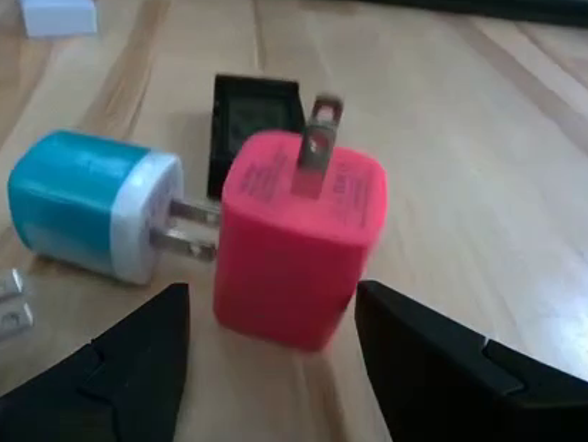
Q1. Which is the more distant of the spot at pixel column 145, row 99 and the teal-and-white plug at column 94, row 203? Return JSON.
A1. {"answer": "spot at pixel column 145, row 99"}

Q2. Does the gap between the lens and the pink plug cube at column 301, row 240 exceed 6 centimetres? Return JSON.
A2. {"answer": true}

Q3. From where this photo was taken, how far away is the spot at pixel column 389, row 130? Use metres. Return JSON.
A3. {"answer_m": 0.207}

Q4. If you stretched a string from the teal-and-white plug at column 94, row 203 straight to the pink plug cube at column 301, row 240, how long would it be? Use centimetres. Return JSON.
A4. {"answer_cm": 4.8}

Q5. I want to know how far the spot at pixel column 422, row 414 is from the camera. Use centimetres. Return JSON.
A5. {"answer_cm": 8.0}

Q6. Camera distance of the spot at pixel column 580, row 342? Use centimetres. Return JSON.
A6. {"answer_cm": 13.4}

